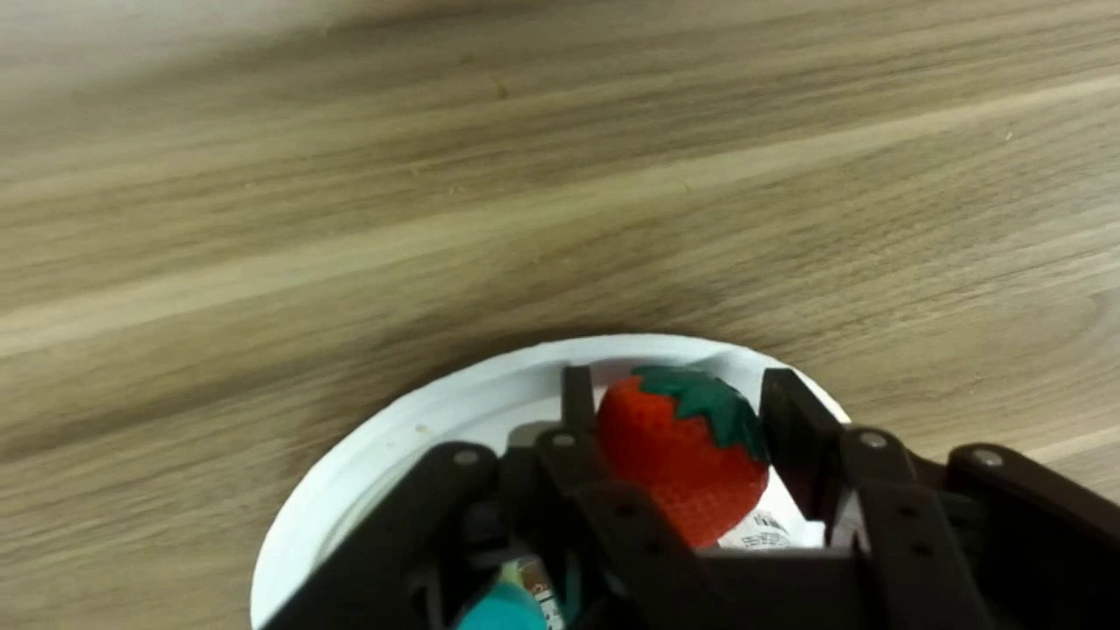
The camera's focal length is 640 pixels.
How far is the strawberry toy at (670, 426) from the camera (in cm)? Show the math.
Real size ≈ 4.6 cm
Edge pixels: (621, 378), (755, 509)
Size in the image = √((755 − 621)² + (509 − 378)²) = 187 px
Depth = focal length × real size / size in the image = 640 × 4.6 / 187 = 15.7 cm
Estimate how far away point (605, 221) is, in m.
0.177
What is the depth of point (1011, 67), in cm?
18.0
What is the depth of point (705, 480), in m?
0.148
